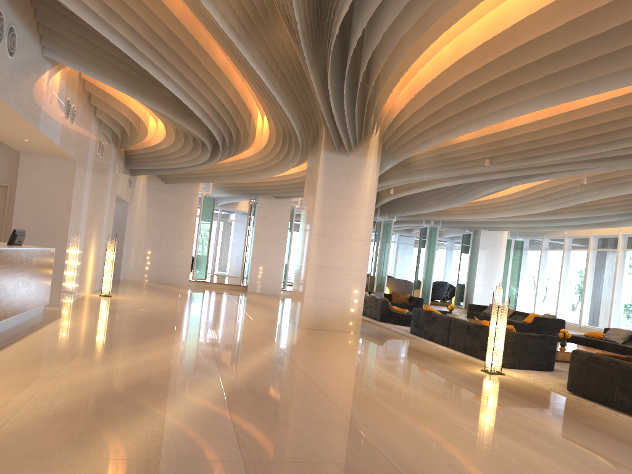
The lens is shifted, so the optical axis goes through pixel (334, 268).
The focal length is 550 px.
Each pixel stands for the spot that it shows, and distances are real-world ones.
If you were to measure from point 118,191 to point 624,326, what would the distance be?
54.1ft

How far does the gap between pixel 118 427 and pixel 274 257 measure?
16.6m

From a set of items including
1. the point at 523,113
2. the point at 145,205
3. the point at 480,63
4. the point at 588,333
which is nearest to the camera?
the point at 480,63

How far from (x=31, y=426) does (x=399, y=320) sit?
421 inches

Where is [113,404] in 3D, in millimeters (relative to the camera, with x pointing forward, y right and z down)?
(4294, -1739, 1067)

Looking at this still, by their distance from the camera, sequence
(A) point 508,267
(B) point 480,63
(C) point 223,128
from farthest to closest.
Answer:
(A) point 508,267 > (C) point 223,128 > (B) point 480,63

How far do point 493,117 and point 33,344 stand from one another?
256 inches

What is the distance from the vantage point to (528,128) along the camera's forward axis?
896cm

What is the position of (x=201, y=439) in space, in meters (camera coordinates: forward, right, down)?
(3.74, -0.91, 1.17)

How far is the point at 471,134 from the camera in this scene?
10.1m

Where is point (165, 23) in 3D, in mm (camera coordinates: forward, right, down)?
(6311, -1952, -2823)

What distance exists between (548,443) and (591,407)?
2.13m

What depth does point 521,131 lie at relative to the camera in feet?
29.8

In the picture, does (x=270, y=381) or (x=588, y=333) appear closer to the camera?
(x=270, y=381)

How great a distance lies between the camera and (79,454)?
3.23m

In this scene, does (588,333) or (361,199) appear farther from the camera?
(588,333)

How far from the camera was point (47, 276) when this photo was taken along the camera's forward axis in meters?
8.55

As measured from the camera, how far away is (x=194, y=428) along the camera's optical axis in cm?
394

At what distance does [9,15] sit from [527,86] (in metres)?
5.82

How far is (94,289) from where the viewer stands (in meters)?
13.3

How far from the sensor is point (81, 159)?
10068 mm

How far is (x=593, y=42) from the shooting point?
5.53 meters

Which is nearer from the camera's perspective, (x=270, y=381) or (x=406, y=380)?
(x=270, y=381)
